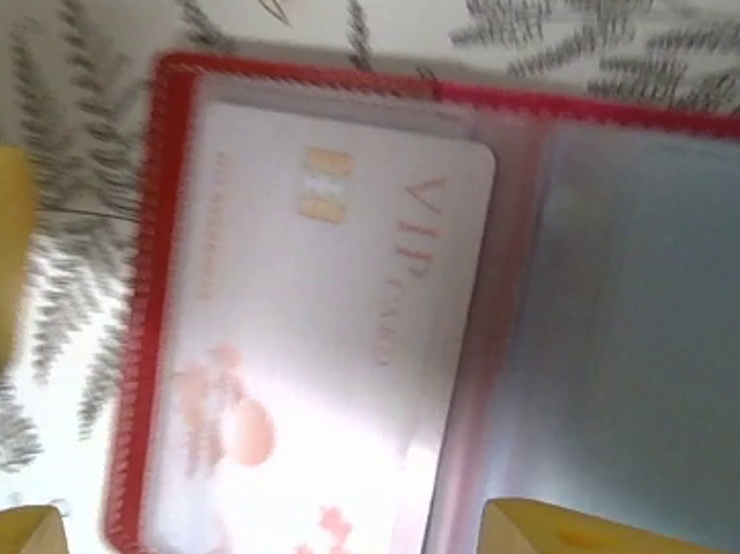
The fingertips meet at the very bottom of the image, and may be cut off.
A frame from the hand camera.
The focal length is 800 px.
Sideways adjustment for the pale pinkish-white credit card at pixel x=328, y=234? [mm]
Right: 10 mm.
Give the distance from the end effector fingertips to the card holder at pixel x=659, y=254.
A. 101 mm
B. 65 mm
B
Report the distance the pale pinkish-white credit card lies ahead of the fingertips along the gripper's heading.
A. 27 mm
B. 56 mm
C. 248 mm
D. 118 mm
B
